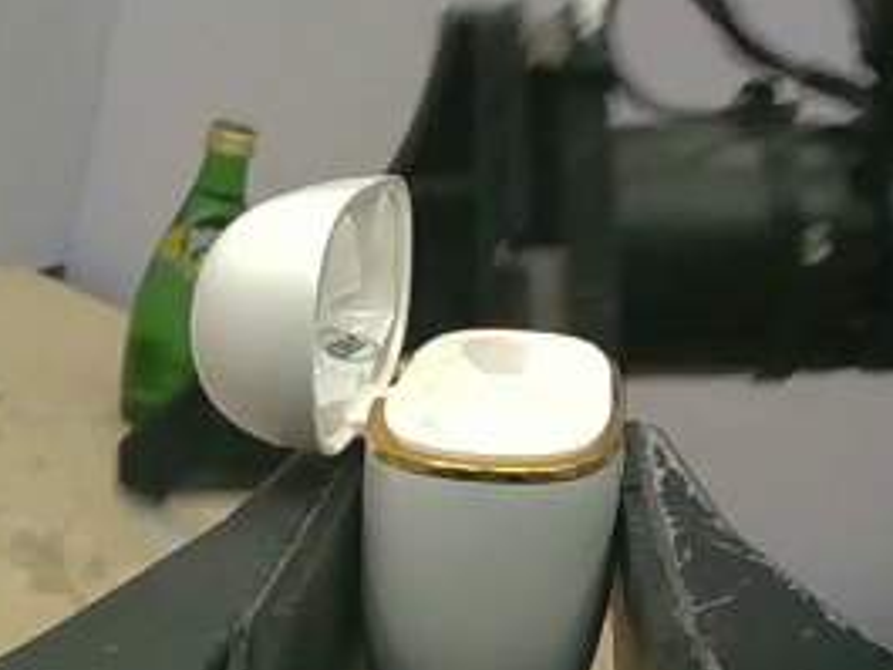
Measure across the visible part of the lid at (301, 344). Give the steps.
Physical span ≈ 2.4 cm
Edges: (301, 190), (301, 449)
Apparent span = 449 - 190 = 259 px
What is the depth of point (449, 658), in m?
0.110
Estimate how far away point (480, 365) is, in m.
0.125
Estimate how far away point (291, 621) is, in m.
0.090
